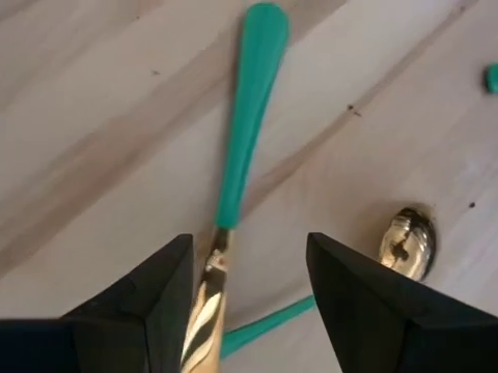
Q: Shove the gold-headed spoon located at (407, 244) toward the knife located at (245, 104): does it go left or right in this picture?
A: left
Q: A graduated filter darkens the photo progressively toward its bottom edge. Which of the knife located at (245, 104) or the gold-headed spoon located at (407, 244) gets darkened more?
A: the gold-headed spoon
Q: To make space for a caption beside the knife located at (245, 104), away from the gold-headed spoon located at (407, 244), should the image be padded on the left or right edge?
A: left
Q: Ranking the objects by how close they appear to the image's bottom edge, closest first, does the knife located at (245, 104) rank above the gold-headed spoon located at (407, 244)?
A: no
